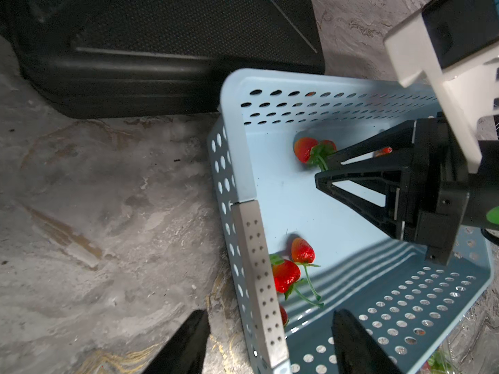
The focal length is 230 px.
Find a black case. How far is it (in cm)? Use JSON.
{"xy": [119, 57], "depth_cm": 11.1}
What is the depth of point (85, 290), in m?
0.145
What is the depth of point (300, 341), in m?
0.209
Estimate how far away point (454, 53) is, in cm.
12.5
